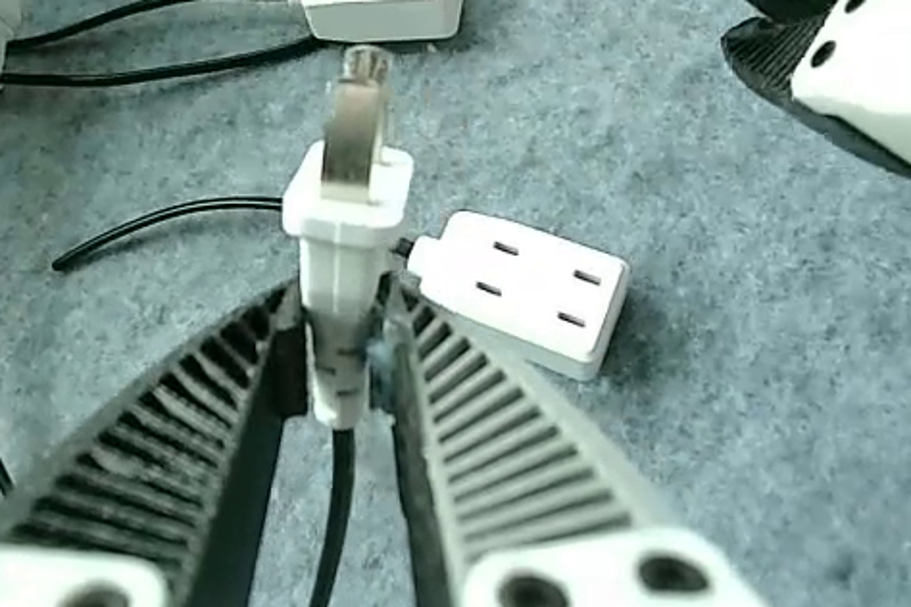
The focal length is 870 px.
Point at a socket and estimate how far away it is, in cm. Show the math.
Location: (529, 289)
Endpoints: (413, 246), (613, 325)
Size in pixels = √((613 - 413)² + (325 - 246)²) = 215 px
Real size ≈ 5.7 cm
Distance = focal length · real size / size in pixels = 870 · 5.7 / 215 = 23.1 cm
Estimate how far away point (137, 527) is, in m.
0.082
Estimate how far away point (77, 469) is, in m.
0.088
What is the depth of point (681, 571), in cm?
7.4
